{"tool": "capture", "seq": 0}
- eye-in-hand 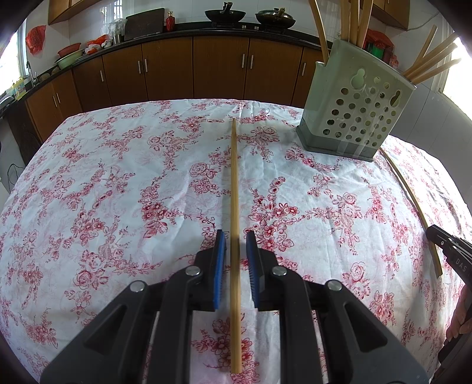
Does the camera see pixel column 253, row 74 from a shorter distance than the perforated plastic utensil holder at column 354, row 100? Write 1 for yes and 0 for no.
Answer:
0
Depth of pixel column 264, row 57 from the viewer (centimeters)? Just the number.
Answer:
98.9
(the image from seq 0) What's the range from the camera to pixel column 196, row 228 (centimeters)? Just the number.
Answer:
13.6
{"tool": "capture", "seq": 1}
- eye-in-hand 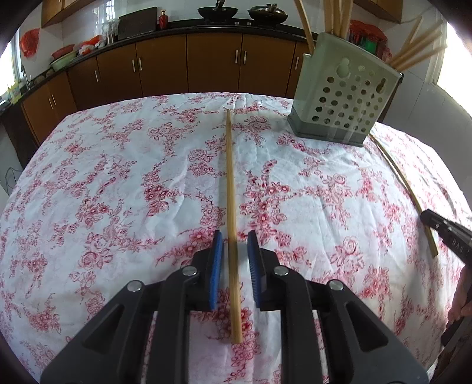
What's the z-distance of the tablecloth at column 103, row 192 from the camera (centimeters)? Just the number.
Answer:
14.8
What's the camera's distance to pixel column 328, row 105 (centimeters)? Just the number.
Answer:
18.7
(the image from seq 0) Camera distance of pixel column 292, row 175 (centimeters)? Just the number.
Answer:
18.1
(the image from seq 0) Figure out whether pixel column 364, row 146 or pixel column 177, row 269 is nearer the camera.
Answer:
pixel column 177, row 269
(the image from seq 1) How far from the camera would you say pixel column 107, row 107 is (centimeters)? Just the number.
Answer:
26.7
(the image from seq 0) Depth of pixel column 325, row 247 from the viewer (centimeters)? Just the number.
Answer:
13.2
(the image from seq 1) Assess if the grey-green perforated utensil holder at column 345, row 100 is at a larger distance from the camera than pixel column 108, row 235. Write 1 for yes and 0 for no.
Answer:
1
